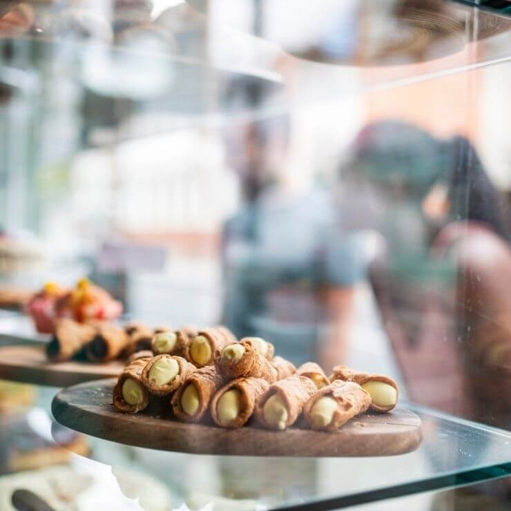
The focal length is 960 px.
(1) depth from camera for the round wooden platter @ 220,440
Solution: Around 32.2 in.
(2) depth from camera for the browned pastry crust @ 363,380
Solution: Around 34.9 in.
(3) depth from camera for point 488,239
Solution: Around 41.5 in.
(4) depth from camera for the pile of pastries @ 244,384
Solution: Around 32.7 in.
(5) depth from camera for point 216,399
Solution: Around 32.7 in.
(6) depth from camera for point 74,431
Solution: Around 35.1 in.
